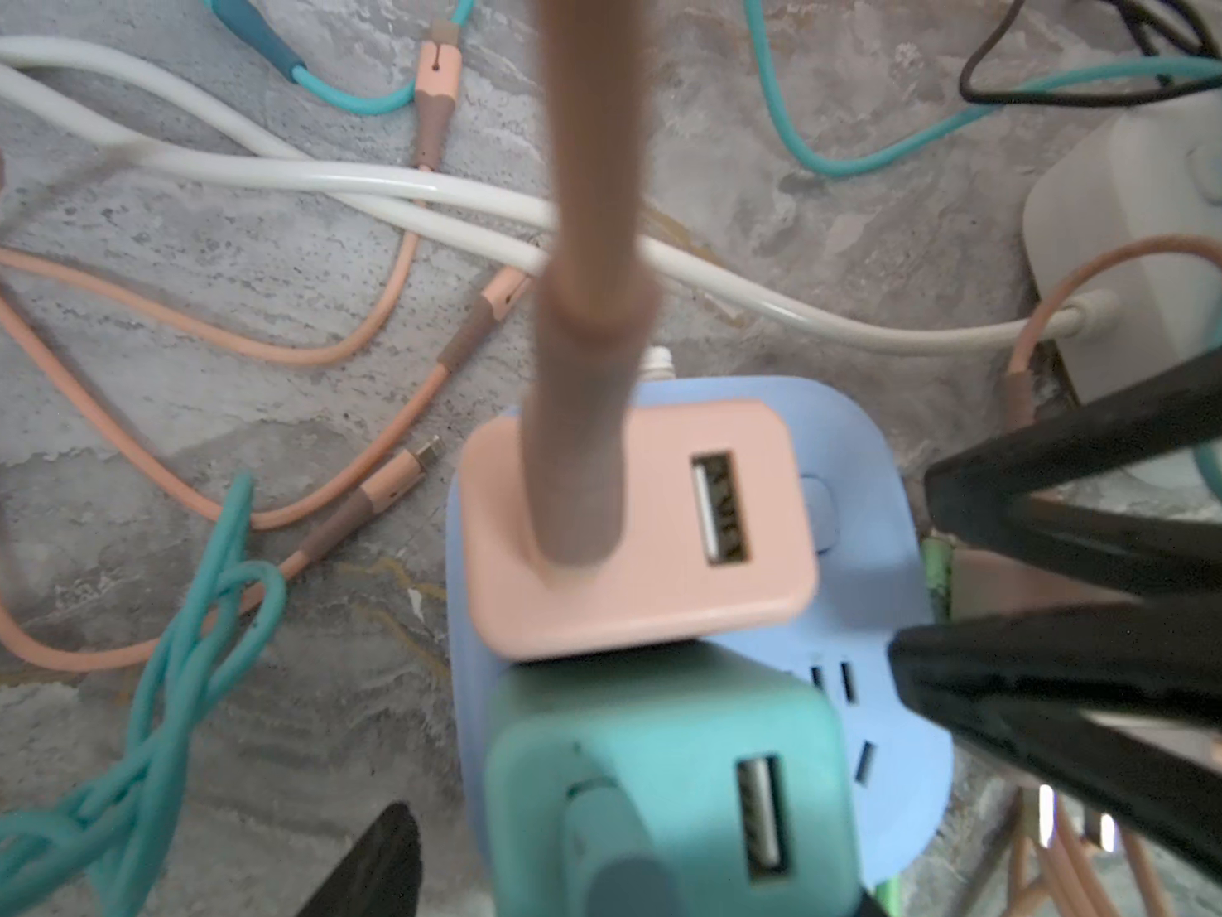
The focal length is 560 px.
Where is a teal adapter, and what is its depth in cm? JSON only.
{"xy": [720, 871], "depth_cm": 5.8}
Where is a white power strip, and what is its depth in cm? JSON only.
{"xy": [1173, 167], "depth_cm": 14.0}
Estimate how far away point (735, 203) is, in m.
0.159
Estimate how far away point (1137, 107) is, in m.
0.143
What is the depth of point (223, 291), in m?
0.139
